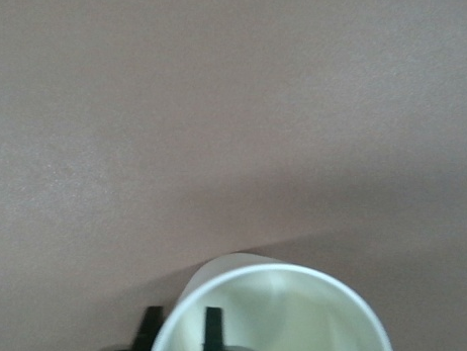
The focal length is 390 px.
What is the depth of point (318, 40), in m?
0.201
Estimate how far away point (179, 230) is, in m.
0.201
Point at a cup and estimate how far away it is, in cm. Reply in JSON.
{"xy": [288, 313], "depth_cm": 18.8}
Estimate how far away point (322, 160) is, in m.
0.202
